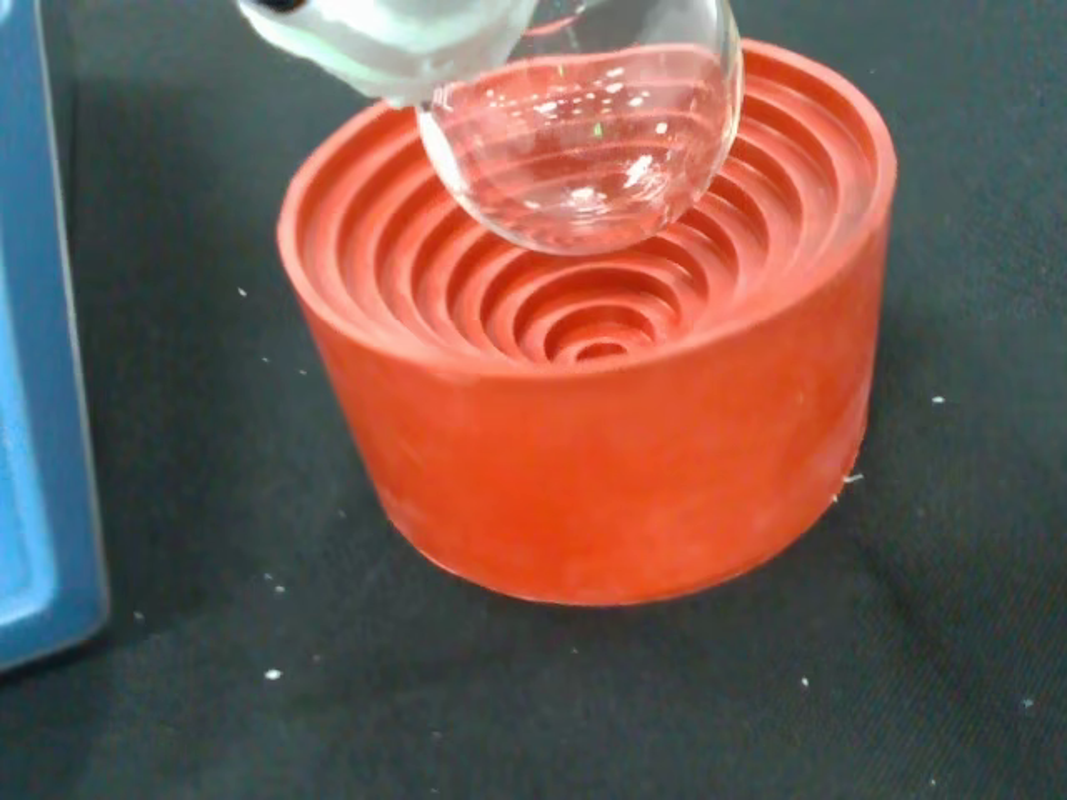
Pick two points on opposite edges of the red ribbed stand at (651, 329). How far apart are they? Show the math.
True size ≈ 8.1 cm
Edges: (333, 385), (880, 289)
Size in pixels = sqrt((880 - 333)^2 + (385 - 289)^2) = 555 px
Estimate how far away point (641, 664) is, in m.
0.149
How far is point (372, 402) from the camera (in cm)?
14.6
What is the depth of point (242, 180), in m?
0.270
